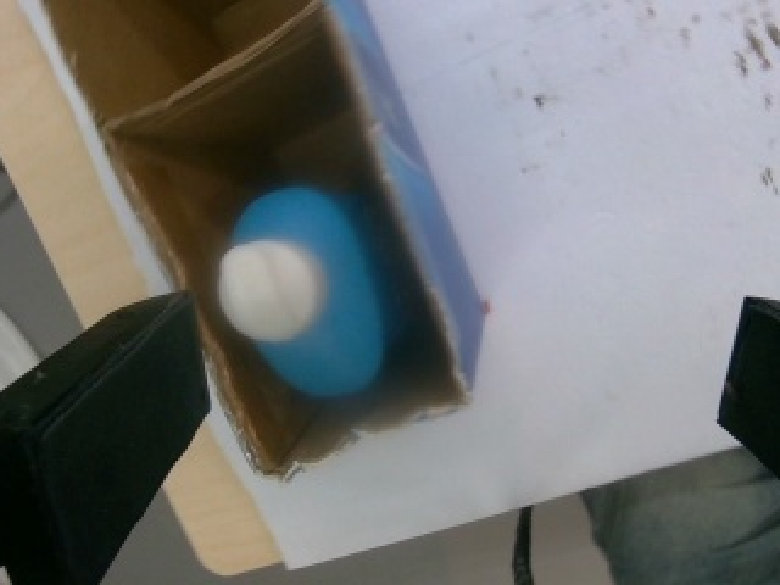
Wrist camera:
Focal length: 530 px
is the white cap thinner than 1.9 centimetres across
nope
Report the depth value at the bottle. A rough figure will do.
The range from the camera to the bottle is 17 centimetres.
nearer the camera? the white cap or the carton
Of the white cap and the carton, the camera is closer to the white cap.
